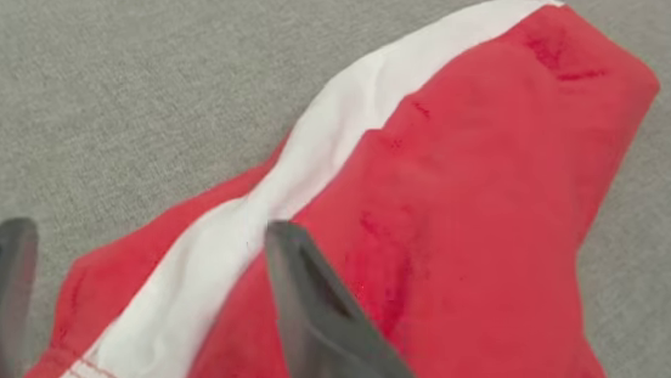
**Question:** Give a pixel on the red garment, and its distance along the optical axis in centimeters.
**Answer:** [462, 178], 20cm

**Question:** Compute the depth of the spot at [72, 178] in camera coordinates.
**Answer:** 19cm, roughly.

